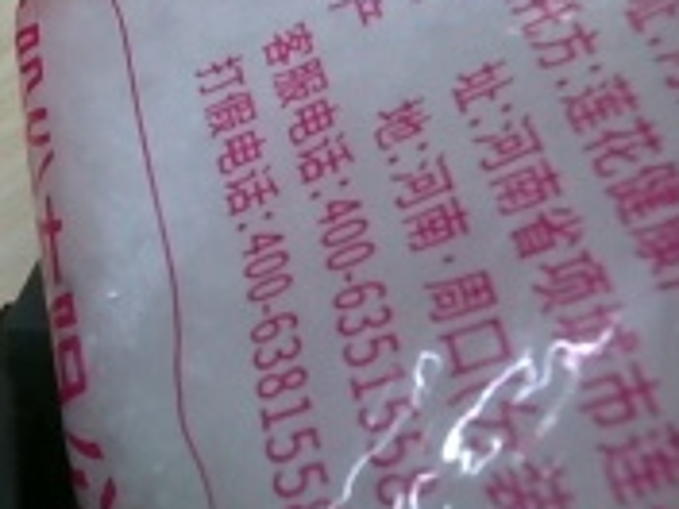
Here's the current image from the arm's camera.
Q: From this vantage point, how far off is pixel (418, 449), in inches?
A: 2.5 inches
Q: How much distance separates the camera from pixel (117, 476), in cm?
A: 7.1 centimetres
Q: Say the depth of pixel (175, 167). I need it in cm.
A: 7.6 centimetres
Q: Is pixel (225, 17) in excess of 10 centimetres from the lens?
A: no
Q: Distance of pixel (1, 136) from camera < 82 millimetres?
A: no
